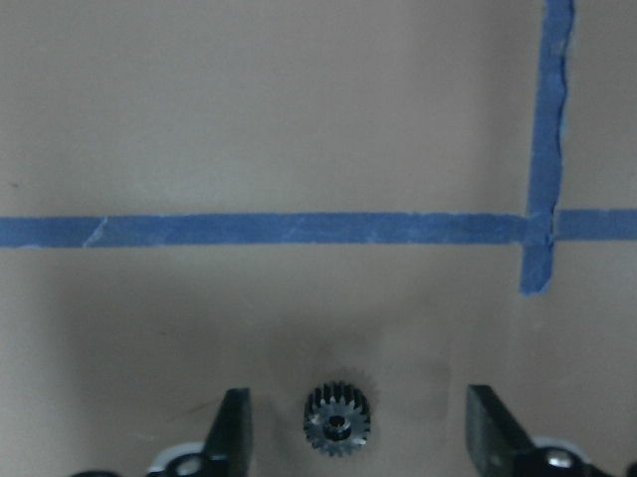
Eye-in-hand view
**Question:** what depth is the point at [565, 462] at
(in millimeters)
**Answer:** 104

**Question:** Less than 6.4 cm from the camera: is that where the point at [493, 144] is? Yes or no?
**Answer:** No.

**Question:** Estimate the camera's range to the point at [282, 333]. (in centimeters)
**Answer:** 15.2

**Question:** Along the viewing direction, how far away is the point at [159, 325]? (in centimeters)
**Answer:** 15.2

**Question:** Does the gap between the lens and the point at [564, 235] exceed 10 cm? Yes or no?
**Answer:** Yes.

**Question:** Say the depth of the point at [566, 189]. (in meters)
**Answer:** 0.141

